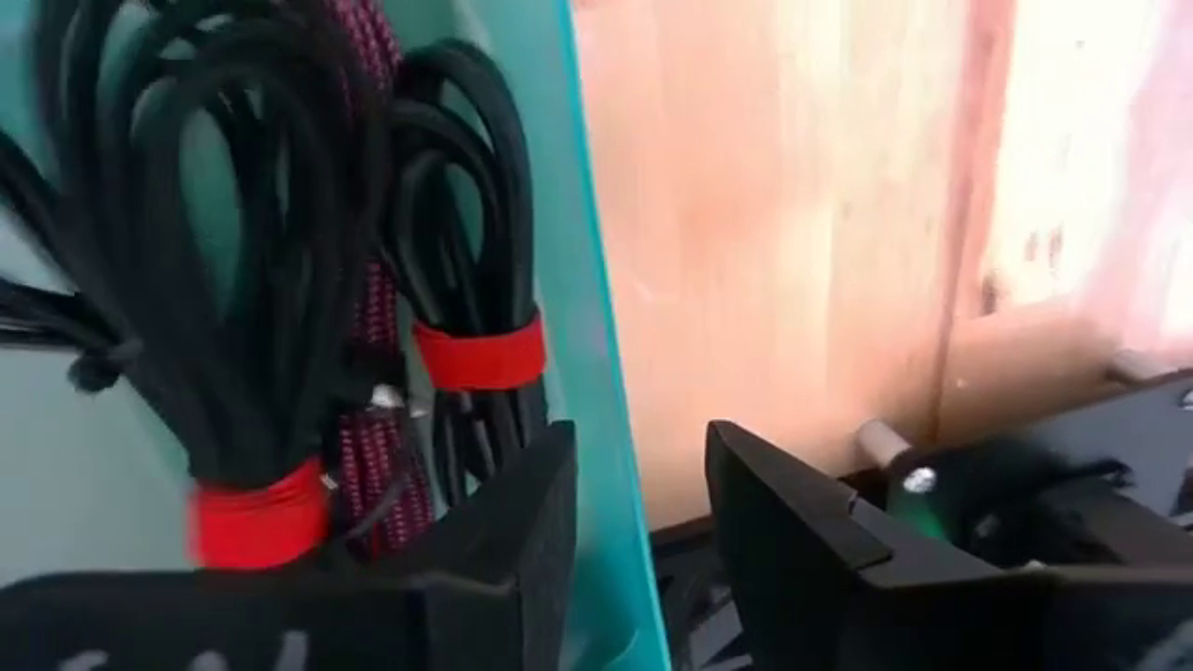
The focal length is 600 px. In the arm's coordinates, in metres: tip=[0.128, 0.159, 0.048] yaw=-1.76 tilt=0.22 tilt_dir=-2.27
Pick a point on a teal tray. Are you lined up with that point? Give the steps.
Teal tray: at (593, 280)
Going straight down, the gripper lands at: (594, 320)
Gap right in the picture: about 0.000 m
Gap up in the picture: about 0.010 m
Picture right, in the arm's axes = (cos(yaw), sin(yaw)) = (cos(-1.76), sin(-1.76)) = (-0.188, -0.982)
Picture up, in the arm's axes = (-sin(yaw), cos(yaw)) = (0.982, -0.188)
Move = gap right * picture right + gap up * picture up = 0.000 * (-0.188, -0.982) + 0.010 * (0.982, -0.188) = (0.010, -0.002) m
Target = tip + move = (0.128, 0.159) + (0.010, -0.002) = (0.138, 0.157) m
Distance to move = sqrt(0.010^2 + (-0.002)^2) = 0.010 m
Lined up (within 0.02 m)? 0.010 < 0.02, so yes
